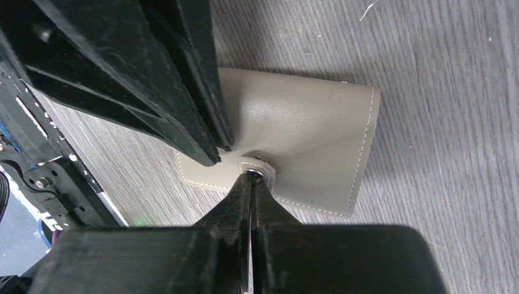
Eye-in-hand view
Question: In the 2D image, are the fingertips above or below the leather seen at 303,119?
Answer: Below.

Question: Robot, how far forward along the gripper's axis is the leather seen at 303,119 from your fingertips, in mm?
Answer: 8 millimetres.

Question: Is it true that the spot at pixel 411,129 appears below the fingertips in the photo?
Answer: No.

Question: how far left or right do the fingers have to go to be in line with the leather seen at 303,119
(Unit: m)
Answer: Right: 0.025 metres.

